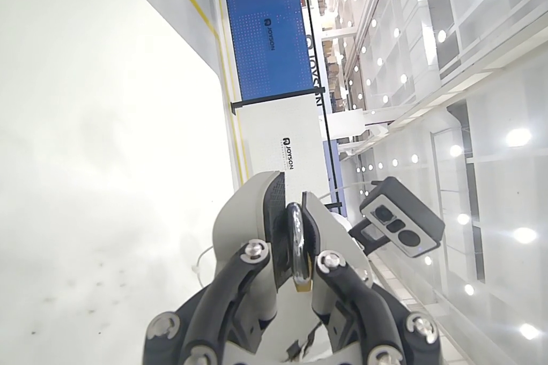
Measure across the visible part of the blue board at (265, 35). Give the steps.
True span ~ 83.1 cm
Edges: (233, 41), (305, 29)
Span in the image = sqrt((305 - 233)**2 + (41 - 29)**2) = 73 px
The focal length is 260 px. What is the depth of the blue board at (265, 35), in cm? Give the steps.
Depth = focal length * true span / span in the image = 260 * 83.1 / 73 = 296.0 cm
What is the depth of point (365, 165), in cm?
834.8
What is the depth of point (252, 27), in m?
2.828
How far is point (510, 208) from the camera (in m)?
4.594
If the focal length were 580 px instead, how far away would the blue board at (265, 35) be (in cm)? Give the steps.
Depth = focal length * true span / span in the image = 580 * 83.1 / 73 = 660.2 cm
